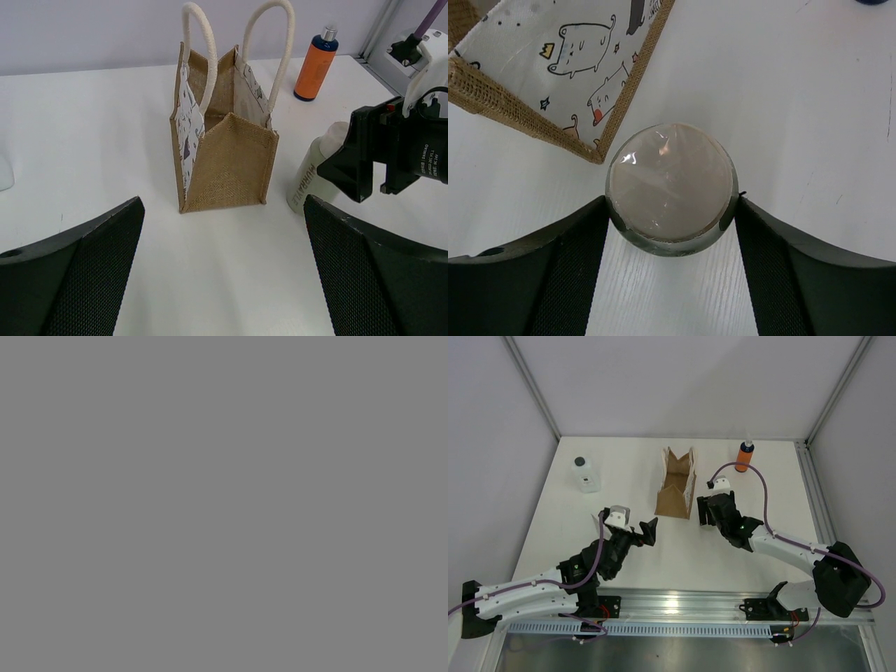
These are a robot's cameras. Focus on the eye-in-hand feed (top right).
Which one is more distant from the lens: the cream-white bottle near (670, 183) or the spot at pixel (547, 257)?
The cream-white bottle near (670, 183)

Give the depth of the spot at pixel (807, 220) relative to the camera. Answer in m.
0.256 meters

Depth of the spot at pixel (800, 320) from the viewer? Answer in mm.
73 millimeters

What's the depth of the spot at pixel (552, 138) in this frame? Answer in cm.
18.0 centimeters

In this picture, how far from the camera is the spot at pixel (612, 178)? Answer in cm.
13.4 centimeters

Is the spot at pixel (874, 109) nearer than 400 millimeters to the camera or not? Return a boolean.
True

